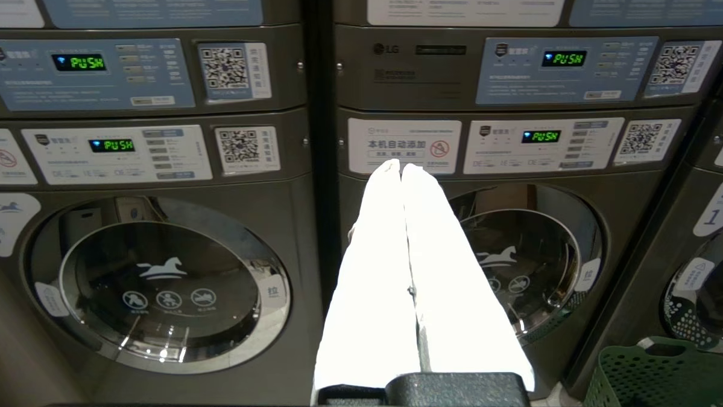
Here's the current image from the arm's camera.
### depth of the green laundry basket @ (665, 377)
approx. 1.107m

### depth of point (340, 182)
approx. 0.753m

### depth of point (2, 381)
approx. 1.004m

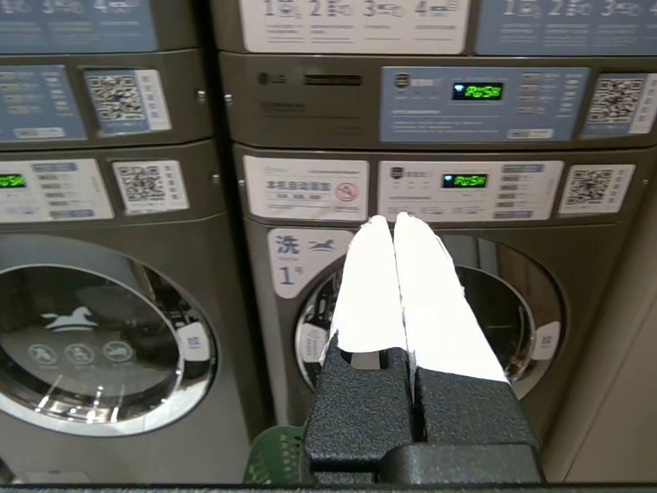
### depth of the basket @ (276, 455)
approx. 1.081m

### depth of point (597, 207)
approx. 0.701m

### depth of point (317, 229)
approx. 0.739m

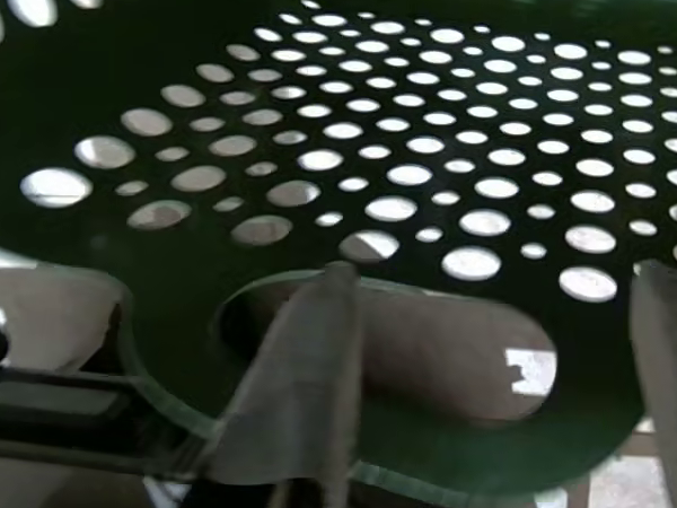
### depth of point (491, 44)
approx. 0.431m

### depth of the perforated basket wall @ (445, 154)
approx. 0.327m

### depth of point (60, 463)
approx. 0.435m

